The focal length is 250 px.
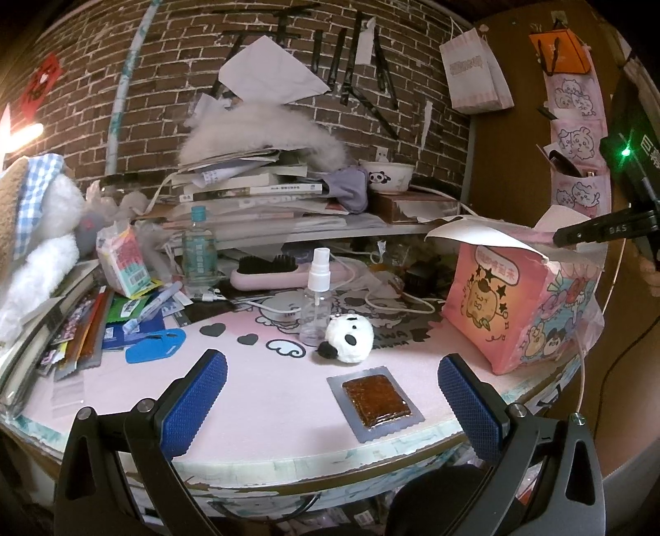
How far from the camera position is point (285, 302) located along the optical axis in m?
0.330

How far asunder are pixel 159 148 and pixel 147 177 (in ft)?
0.300

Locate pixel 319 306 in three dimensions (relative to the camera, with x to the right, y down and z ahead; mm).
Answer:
(-10, 25, 244)

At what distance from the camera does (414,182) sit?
576 mm

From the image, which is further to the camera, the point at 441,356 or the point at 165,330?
the point at 441,356

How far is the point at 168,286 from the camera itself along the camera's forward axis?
0.997 feet

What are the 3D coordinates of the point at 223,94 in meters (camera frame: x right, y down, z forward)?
(-0.295, -0.516, 0.518)

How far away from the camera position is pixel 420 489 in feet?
0.702

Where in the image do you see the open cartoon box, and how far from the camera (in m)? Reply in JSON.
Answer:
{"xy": [507, 305], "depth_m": 0.221}

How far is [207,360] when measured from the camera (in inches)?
3.78

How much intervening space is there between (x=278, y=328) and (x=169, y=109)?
2.302 ft

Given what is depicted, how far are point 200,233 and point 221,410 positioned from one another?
0.804ft

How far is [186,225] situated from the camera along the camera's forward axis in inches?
14.07

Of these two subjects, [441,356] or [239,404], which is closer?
[239,404]

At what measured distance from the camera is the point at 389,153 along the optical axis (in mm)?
721

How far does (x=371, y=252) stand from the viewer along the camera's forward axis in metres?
0.482

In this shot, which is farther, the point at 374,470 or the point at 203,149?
the point at 203,149

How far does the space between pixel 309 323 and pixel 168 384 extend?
0.492 ft

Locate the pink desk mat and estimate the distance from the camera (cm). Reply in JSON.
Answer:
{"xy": [264, 392], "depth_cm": 18.7}
